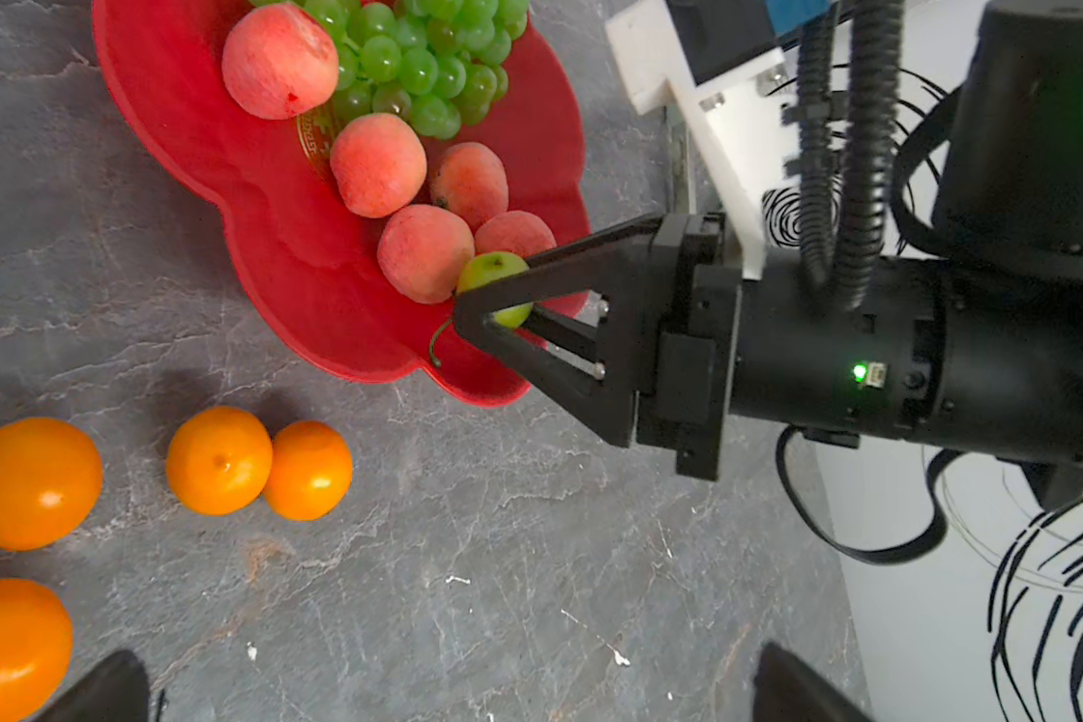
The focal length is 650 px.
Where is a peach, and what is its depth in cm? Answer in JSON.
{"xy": [277, 54], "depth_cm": 24.1}
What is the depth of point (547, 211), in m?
0.349
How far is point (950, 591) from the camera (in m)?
0.634
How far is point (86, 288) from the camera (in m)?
0.212
